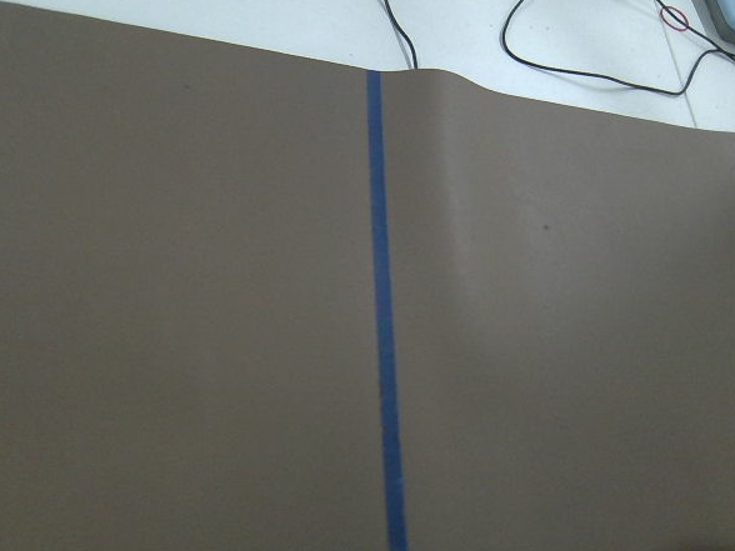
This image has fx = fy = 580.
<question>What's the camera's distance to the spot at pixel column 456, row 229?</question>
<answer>38.2 centimeters from the camera.</answer>
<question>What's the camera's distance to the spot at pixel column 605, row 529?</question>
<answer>31.9 centimeters from the camera.</answer>
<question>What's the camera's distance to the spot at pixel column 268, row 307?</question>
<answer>32.8 centimeters from the camera.</answer>
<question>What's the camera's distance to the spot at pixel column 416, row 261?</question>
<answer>36.4 centimeters from the camera.</answer>
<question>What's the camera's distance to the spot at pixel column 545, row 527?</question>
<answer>31.1 centimeters from the camera.</answer>
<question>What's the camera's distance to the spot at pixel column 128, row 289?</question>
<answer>31.3 centimeters from the camera.</answer>
